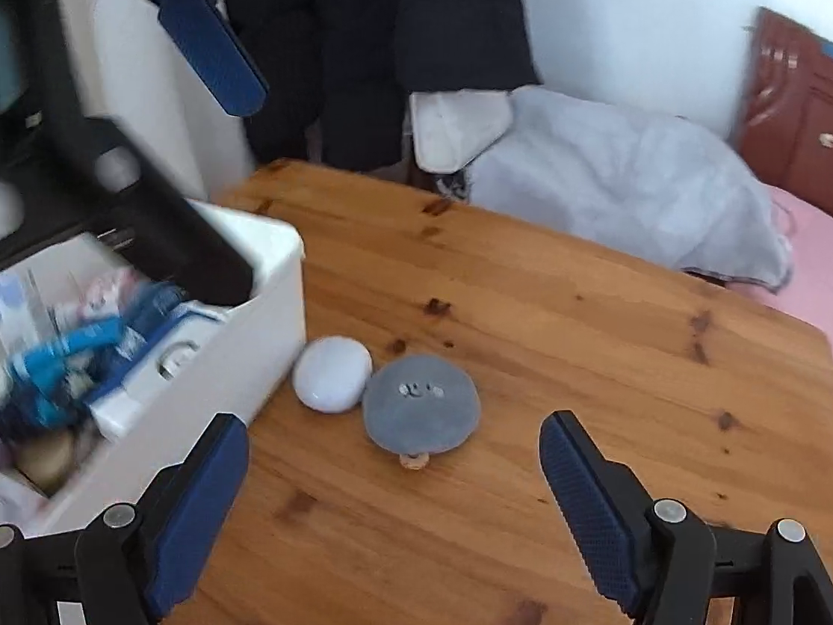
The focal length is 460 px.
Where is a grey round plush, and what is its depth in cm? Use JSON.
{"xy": [420, 407], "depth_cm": 25.3}
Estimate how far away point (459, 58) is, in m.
0.555
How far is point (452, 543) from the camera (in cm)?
21.4
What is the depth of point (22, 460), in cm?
20.6
